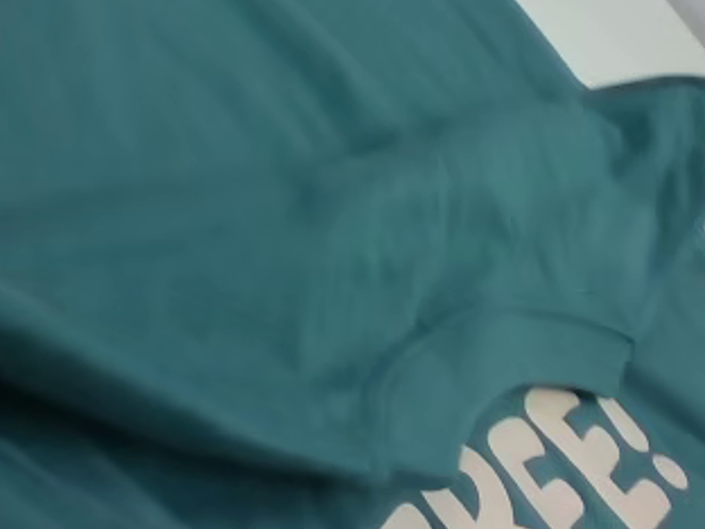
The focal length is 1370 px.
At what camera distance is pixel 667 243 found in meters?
0.58

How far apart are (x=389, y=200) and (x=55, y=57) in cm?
12.4

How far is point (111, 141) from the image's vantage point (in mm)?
347

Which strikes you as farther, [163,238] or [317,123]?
[317,123]

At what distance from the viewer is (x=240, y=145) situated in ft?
1.29

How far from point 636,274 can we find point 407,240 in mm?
147

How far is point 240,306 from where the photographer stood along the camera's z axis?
1.151 feet

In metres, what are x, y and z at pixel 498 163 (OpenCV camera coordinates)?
(0.053, -0.037, 0.503)

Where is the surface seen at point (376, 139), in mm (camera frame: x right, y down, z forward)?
(8, -42, 457)

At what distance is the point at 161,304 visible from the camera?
329mm

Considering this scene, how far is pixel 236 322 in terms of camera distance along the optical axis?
34.6 centimetres

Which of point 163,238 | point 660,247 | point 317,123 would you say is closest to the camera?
point 163,238

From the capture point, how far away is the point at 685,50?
84.9 cm

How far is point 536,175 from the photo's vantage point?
0.52 m

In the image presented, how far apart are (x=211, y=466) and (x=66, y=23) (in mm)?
130

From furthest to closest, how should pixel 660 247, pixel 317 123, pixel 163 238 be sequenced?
pixel 660 247 > pixel 317 123 > pixel 163 238

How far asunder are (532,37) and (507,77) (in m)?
0.06

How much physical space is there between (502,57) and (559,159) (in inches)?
2.69

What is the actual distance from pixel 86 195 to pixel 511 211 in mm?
204

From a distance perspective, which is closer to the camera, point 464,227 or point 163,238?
point 163,238

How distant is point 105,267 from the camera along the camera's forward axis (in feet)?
1.05

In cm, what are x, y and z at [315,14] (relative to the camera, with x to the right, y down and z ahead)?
(-1.3, -8.7, 48.0)

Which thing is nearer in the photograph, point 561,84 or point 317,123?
point 317,123
